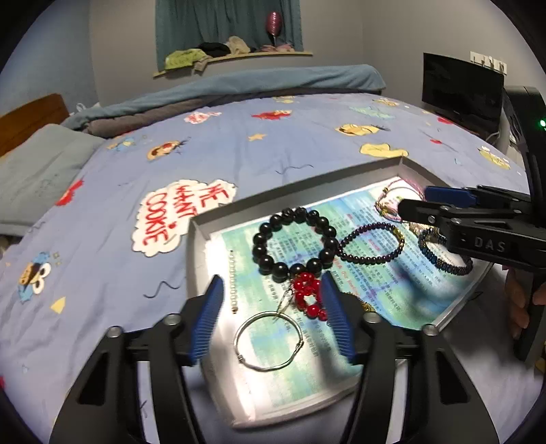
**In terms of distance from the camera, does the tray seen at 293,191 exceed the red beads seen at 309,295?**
yes

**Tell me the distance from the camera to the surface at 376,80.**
88.3 cm

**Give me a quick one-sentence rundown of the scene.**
A tray of beaded bracelets and other jewelry sits on a bed with a patterned sheet, with black gripper fingers in the foreground and a hand holding a black device at the right.

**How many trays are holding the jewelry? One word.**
One

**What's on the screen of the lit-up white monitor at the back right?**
The monitor at the back right is black, and its screen looks dark.

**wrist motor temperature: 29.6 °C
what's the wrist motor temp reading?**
29.6 °C

